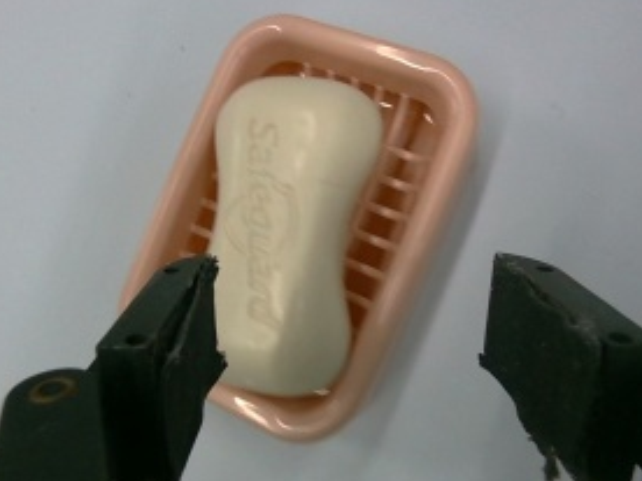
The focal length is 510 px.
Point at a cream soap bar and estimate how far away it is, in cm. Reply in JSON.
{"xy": [298, 128], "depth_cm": 13.6}
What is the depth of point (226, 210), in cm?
14.2
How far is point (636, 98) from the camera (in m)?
0.163
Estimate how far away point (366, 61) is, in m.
0.156
